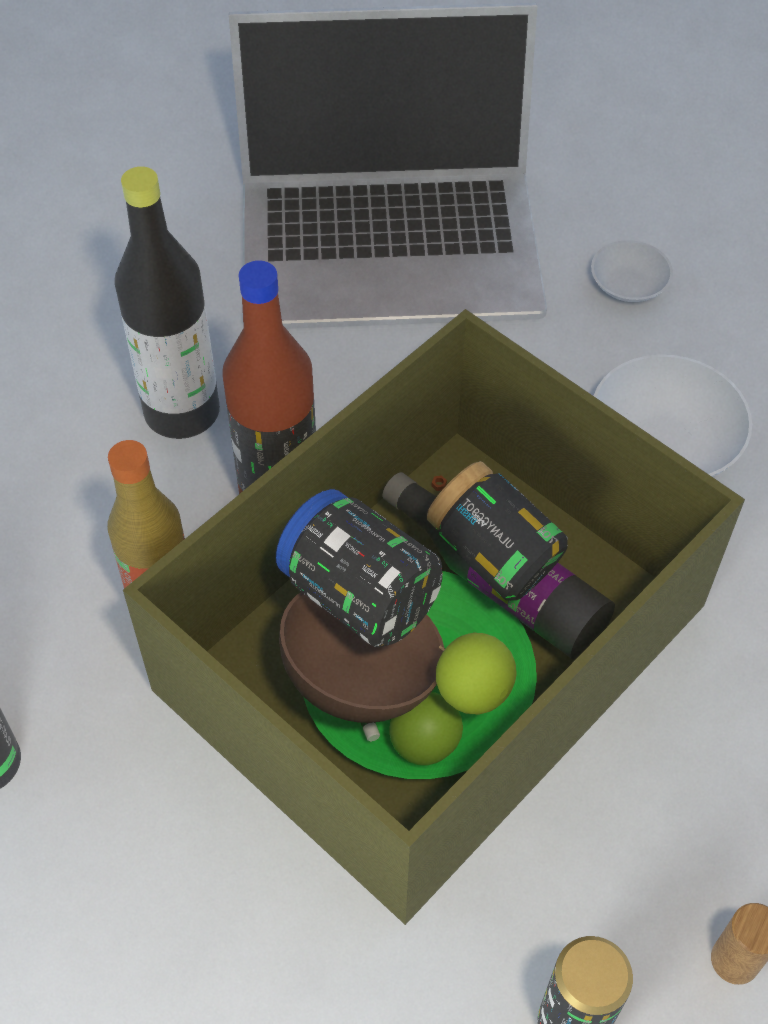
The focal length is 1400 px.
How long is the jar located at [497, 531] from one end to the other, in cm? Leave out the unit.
11.1
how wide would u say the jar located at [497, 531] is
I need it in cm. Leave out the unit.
7.1
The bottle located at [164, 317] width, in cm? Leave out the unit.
7.4
